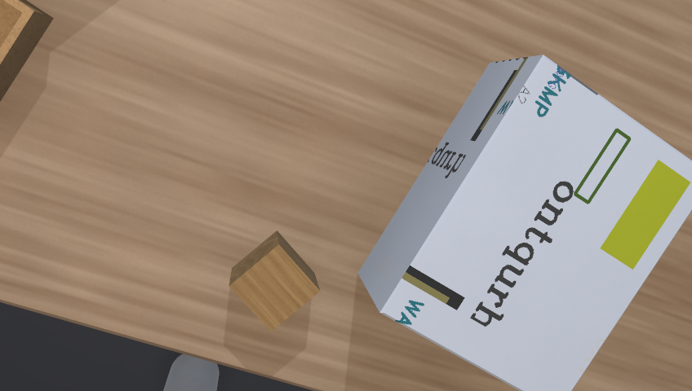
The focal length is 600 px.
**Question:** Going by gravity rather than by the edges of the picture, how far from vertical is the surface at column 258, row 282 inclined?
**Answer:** Around 90 degrees

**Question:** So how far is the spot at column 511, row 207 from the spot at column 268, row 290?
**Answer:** Around 0.084 meters

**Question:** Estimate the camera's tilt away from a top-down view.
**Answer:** Around 12 degrees

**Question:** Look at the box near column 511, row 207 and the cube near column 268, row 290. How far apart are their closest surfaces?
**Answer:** Around 0.016 meters

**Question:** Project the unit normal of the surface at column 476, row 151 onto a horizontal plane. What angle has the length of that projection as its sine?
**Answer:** Around 89 degrees

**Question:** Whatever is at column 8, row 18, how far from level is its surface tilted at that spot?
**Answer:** Around 0 degrees

